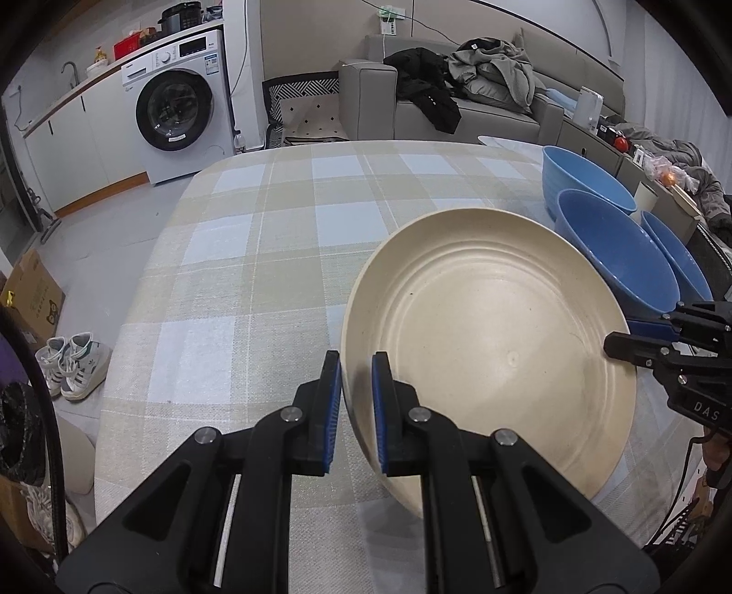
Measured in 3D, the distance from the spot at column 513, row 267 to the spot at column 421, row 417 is 18.6 centimeters.
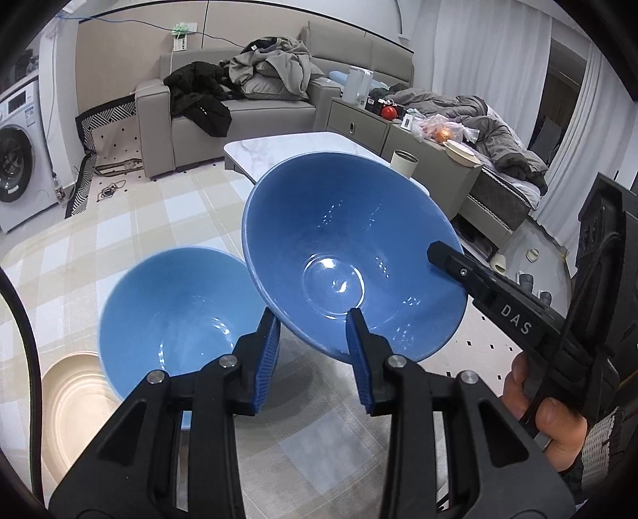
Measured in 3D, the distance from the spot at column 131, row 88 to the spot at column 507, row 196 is 322.8 centimeters.
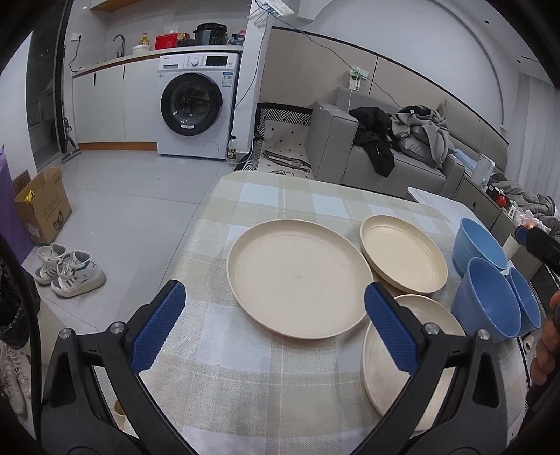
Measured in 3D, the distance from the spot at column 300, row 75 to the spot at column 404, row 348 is 231.4 centimeters.
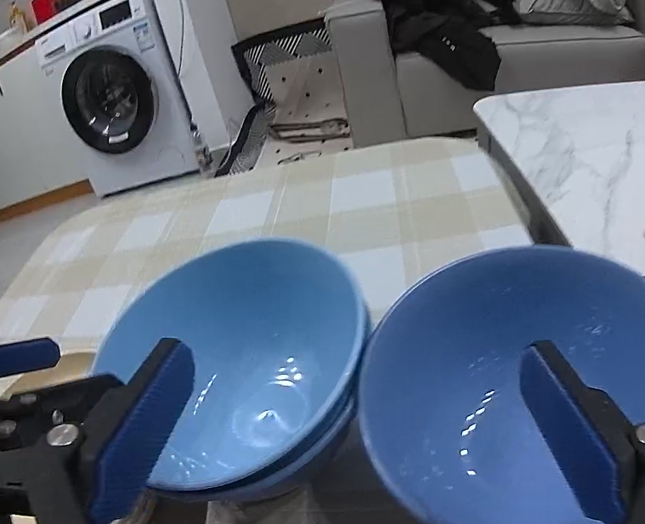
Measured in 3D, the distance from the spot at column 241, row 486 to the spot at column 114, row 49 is 198.2 centimeters.
